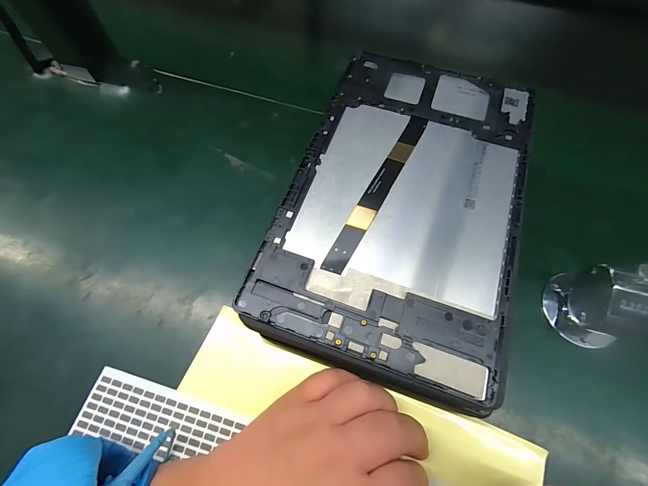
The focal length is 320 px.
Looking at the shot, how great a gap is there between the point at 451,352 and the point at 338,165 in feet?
0.46

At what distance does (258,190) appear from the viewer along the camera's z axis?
280 mm

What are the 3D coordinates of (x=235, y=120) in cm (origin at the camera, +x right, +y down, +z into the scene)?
(-8.7, -12.0, 31.2)

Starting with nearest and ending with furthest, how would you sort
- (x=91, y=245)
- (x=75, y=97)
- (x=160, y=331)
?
(x=160, y=331) < (x=91, y=245) < (x=75, y=97)

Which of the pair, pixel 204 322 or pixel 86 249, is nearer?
pixel 204 322

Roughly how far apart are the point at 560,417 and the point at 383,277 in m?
0.15

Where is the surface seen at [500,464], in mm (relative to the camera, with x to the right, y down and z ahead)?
(108, 135, 195)

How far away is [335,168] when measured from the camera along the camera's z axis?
22.9 centimetres

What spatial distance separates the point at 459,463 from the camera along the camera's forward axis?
0.20 meters

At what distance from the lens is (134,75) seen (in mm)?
332

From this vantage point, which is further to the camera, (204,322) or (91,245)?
(91,245)

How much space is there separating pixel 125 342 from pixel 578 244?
1.170 ft

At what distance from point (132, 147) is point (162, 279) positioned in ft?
0.45

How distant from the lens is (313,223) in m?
0.21

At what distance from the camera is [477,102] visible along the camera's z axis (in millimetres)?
250

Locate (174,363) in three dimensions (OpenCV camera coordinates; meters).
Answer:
(-0.104, 0.084, 0.222)

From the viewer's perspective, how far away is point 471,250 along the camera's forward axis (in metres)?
0.20

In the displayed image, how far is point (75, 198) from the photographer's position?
0.898ft

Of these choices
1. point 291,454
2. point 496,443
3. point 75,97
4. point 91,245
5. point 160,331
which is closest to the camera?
point 291,454

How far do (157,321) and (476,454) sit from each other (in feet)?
0.77

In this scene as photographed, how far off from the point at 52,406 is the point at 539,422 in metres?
0.32

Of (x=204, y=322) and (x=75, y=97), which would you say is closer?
(x=204, y=322)

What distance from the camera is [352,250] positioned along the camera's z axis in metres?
0.20
